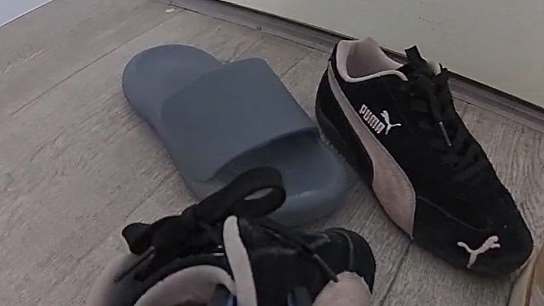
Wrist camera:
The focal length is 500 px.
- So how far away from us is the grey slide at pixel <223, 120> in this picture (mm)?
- I'd say 376 mm.
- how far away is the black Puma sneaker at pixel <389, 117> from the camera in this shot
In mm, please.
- Estimated at 383 mm.
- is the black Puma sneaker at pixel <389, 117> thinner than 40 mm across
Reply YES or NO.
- NO.
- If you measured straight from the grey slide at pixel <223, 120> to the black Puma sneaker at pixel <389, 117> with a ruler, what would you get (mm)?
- Approximately 130 mm.
